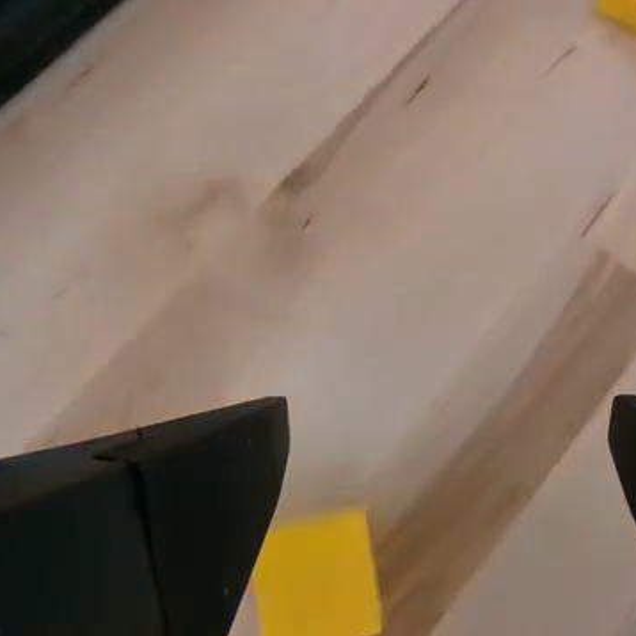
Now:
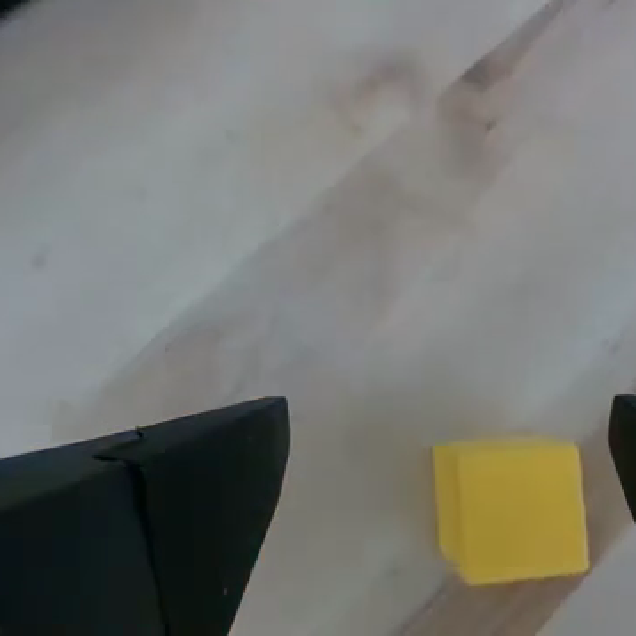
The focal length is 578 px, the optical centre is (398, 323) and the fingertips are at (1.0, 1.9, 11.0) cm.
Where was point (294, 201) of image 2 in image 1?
[135, 316]
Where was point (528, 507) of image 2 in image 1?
[324, 575]
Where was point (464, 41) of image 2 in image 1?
[278, 152]
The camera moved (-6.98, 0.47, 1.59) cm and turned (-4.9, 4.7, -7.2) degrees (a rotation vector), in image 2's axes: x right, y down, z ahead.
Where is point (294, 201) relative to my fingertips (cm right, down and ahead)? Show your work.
Match in image 1: (135, 316)
Lens distortion: small
Corrected for the turn = (135, 316) rotated by (4.9, -4.7, 7.2) degrees = (80, 227)
Parallax in x = 80 - 294 = -214 px
Pixels from centre = 80 - 398 = -318 px
Depth = (focal length * move right - pixels from centre * move ahead) / parallax = (578 * (-6.98) - (-318) * 1.59) / (-214) = (-4034.44 - (-505.62)) / (-214) = -3528.82 / (-214) = 16.5 cm
Right of the camera = (x - centre x) * depth / focal length = (294 - 398) * 16.5 / 578 = -3.0 cm
Down from the camera = (y - centre y) * depth / focal length = (201 - 323) * 16.5 / 578 = -3.5 cm
Offset = (right, down, depth) - fingertips = (-3.0, -3.5, 16.5) - (1.0, 1.9, 11.0) = (-4.0, -5.4, 5.5) cm
Is that point where the fingertips would close? no
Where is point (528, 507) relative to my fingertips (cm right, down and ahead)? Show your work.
Match in image 1: (324, 575)
Lens distortion: small
Corrected for the turn = (324, 575) rotated by (4.9, -4.7, 7.2) degrees = (251, 508)
Parallax in x = 251 - 528 = -277 px
Pixels from centre = 251 - 398 = -147 px
Depth = (focal length * move right - pixels from centre * move ahead) / parallax = (578 * (-6.98) - (-147) * 1.59) / (-277) = (-4034.44 - (-233.73)) / (-277) = -3800.71 / (-277) = 13.7 cm
Right of the camera = (x - centre x) * depth / focal length = (528 - 398) * 13.7 / 578 = 3.1 cm
Down from the camera = (y - centre y) * depth / focal length = (507 - 323) * 13.7 / 578 = 4.4 cm
Offset = (right, down, depth) - fingertips = (3.1, 4.4, 13.7) - (1.0, 1.9, 11.0) = (2.1, 2.5, 2.7) cm
Is that point where the fingertips would close? no
